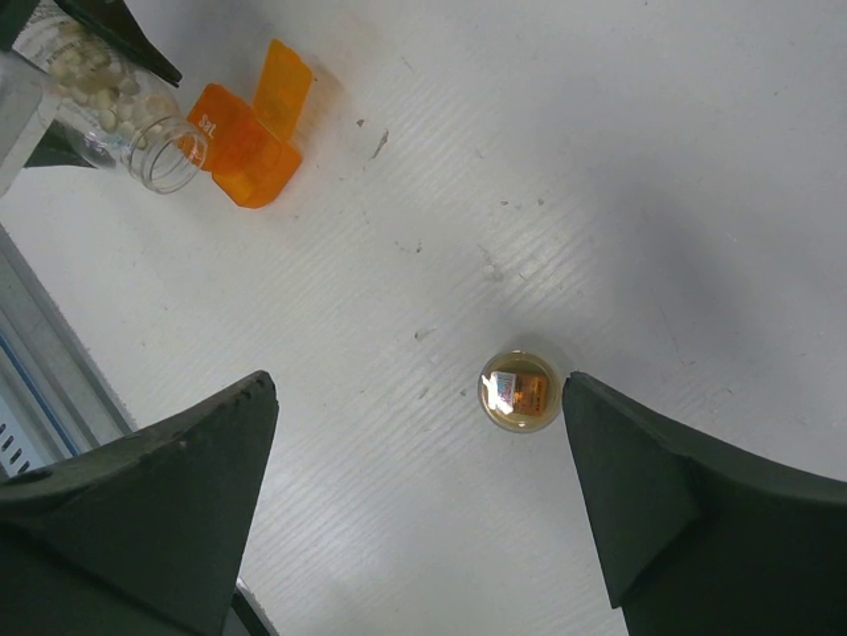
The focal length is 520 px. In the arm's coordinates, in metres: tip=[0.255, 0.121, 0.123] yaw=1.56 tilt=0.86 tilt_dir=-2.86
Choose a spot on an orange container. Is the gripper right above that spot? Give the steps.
Orange container: pixel (252, 155)
Going straight down, the gripper lands at: (491, 344)
Offset right in the picture: about -0.119 m
Offset up in the picture: about 0.094 m
Picture right, in the arm's axes = (cos(yaw), sin(yaw)) = (cos(1.56), sin(1.56)) = (0.011, 1.000)
Picture up, in the arm's axes = (-sin(yaw), cos(yaw)) = (-1.000, 0.011)
Move = offset right * picture right + offset up * picture up = -0.119 * (0.011, 1.000) + 0.094 * (-1.000, 0.011) = (-0.095, -0.118) m
Target = tip + move = (0.255, 0.121) + (-0.095, -0.118) = (0.160, 0.003) m
Length of the move = sqrt((-0.095)^2 + (-0.118)^2) = 0.151 m
Lined up (within 0.02 m)? 0.151 >= 0.02, so no
